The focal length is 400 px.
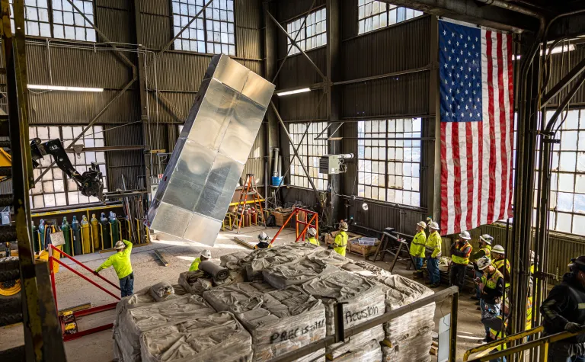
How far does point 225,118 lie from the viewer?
1090 centimetres

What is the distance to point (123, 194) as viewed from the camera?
14703 millimetres

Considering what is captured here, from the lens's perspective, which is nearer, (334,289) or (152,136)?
(334,289)

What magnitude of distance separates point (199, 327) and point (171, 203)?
588 centimetres

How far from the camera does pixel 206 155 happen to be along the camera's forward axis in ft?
35.5

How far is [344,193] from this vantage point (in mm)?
17438

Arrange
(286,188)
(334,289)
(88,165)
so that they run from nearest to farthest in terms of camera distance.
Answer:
(334,289) → (88,165) → (286,188)

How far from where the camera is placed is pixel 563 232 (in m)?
11.0

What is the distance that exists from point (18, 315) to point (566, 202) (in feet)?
40.9

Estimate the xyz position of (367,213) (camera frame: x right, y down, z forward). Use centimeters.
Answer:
(303, 129, 1622)

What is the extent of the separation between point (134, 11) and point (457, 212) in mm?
15856

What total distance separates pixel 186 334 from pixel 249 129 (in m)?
7.21

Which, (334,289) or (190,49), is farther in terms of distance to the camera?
(190,49)

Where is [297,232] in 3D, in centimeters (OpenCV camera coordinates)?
(17, 175, 1355)

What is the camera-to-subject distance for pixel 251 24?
20.4 meters

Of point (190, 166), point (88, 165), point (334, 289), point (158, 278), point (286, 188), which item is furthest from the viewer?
point (286, 188)

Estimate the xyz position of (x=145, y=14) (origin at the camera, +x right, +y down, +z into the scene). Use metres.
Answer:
(-6.42, -7.23, 17.48)

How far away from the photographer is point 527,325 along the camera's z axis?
7.24 m

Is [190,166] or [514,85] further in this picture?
[190,166]

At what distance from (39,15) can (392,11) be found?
43.9ft

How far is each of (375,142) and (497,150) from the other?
824 centimetres

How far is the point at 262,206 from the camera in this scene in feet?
69.1

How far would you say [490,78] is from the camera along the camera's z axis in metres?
7.07
